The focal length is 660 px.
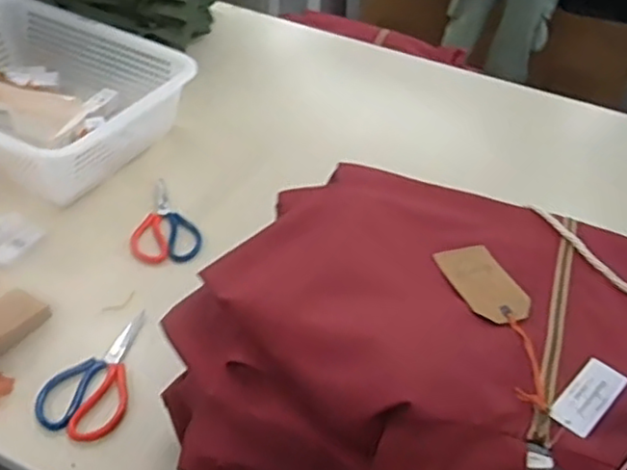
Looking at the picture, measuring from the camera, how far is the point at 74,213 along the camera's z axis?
97.2 cm

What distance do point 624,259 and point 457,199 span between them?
7.05 inches

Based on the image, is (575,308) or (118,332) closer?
(575,308)

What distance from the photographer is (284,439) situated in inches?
20.98

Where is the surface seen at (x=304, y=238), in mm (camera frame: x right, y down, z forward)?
(-9, 3, 635)

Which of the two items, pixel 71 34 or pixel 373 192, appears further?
pixel 71 34

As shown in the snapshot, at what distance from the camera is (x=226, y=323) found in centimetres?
56.3

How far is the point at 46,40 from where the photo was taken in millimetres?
1217

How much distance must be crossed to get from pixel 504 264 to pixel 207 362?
309 mm

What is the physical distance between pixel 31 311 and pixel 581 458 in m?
0.650

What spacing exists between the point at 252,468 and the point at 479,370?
0.682ft

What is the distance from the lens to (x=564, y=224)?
711 millimetres

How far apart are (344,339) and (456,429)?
10.7 cm

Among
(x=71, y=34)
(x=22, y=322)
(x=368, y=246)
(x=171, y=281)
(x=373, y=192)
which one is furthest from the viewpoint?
(x=71, y=34)

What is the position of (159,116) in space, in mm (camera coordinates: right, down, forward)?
(-253, -195, 1075)

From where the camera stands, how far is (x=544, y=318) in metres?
0.610

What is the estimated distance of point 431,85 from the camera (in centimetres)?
154.1

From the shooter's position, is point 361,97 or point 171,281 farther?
point 361,97

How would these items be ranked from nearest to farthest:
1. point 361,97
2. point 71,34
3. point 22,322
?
1. point 22,322
2. point 71,34
3. point 361,97

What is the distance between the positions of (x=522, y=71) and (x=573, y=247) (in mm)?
1975

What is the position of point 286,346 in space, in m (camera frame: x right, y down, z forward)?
(-0.022, 0.090, 0.534)

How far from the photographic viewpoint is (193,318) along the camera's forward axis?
58.4cm

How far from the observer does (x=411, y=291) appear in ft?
1.954
